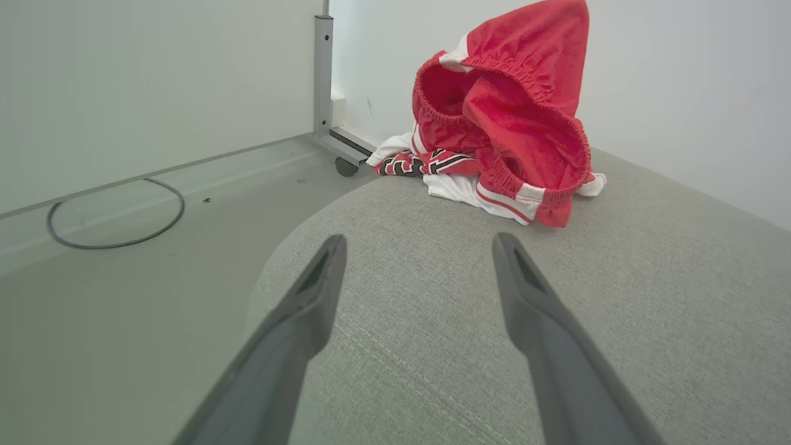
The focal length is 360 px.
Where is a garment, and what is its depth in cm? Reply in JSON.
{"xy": [498, 134], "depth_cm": 27.6}
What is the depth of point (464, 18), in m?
0.75
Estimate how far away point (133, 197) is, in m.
0.86
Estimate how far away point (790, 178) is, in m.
0.55
